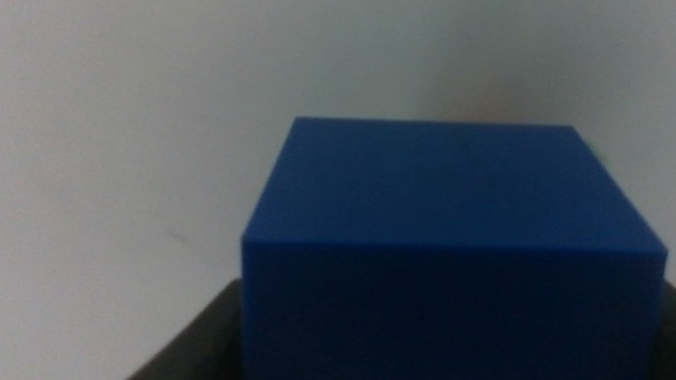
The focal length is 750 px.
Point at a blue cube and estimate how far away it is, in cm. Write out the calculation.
Pixel: (453, 250)
Opposite edges: (243, 273), (663, 273)
Span in pixels = 663 - 243 = 420 px
Real span ≈ 6.3 cm
Depth = focal length * real span / span in pixels = 750 * 6.3 / 420 = 11.2 cm
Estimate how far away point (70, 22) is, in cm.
29.8
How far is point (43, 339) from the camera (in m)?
0.296
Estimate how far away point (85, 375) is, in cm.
29.8
